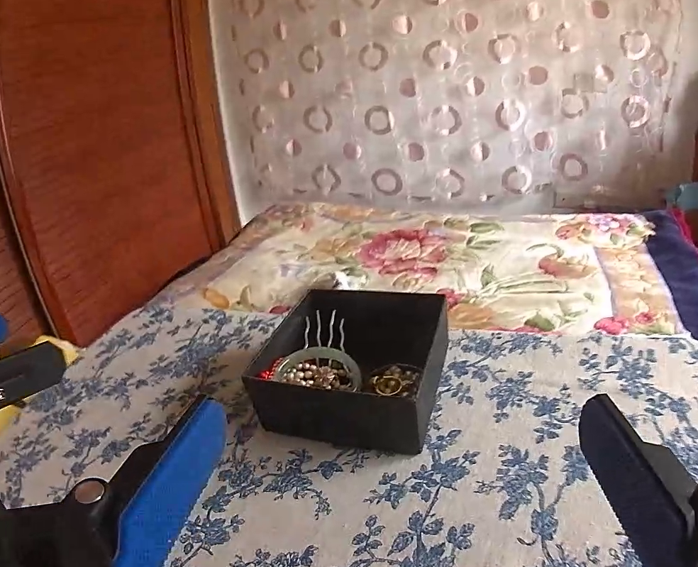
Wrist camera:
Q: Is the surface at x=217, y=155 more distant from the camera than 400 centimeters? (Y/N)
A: N.
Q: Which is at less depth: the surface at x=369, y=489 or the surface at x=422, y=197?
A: The surface at x=369, y=489, it seems.
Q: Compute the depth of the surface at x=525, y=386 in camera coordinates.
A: Looks like 32.2 centimeters.
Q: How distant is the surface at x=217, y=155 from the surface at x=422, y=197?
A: Roughly 116.0 centimeters.
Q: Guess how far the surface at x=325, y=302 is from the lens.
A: It's 39.4 centimeters away.
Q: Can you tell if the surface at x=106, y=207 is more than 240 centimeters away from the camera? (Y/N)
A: N.
